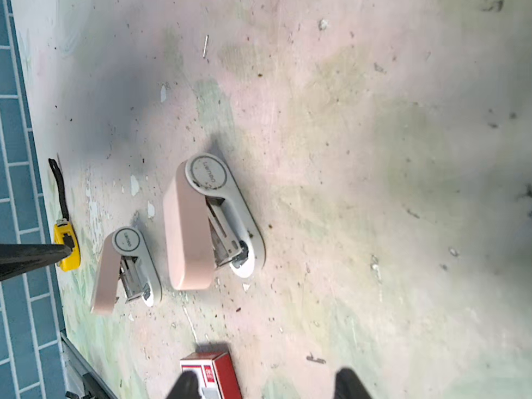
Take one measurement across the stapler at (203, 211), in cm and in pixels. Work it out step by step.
Actual span ≈ 5.6 cm
Edge pixels: (189, 159), (218, 268)
Span in the image = √((218 - 189)² + (268 - 159)²) = 113 px
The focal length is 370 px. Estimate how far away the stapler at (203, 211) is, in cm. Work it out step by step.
Distance = focal length · actual span / span in the image = 370 · 5.6 / 113 = 18.3 cm
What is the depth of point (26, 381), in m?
0.713
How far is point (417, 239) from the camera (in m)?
0.126
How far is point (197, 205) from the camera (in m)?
0.188
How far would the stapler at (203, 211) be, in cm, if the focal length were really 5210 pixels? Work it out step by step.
Distance = focal length · actual span / span in the image = 5210 · 5.6 / 113 = 258.2 cm
